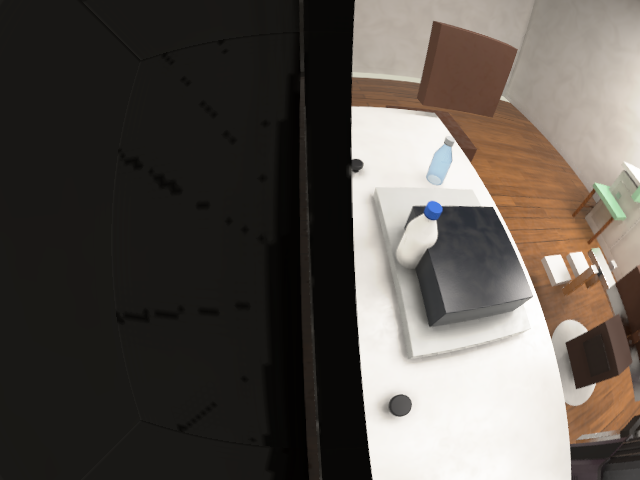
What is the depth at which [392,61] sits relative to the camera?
3.623 metres

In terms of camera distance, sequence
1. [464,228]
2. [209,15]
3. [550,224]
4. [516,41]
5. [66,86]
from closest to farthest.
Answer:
[66,86] → [209,15] → [464,228] → [550,224] → [516,41]

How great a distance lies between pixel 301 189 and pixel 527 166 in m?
2.790

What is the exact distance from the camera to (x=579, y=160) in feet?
8.112

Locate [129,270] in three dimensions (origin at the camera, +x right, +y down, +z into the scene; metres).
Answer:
(-0.059, 0.009, 0.068)

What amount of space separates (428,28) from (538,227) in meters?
3.490

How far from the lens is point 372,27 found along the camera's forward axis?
3.139 m

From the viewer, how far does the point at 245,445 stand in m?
0.157

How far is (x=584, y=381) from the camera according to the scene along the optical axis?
0.666 metres

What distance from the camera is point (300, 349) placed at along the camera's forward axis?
111.8 centimetres

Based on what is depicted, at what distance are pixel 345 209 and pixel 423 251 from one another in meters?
0.585

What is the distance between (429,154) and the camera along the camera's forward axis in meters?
0.963

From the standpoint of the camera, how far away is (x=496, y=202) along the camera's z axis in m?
2.086

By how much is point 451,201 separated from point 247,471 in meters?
0.834

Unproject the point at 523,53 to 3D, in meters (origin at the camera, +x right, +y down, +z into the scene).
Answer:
(3.755, -3.442, 2.999)

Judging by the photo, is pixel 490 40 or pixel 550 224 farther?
pixel 550 224

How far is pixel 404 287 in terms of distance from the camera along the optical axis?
59.5 centimetres

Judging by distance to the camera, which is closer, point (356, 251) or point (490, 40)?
point (356, 251)

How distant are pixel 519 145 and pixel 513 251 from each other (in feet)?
11.306

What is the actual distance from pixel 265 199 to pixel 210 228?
214 millimetres

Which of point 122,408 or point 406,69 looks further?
point 406,69

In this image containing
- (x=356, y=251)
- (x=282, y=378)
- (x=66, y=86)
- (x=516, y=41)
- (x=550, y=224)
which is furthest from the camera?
(x=516, y=41)

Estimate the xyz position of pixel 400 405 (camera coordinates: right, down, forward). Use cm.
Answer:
(16.0, 32.9, 44.1)
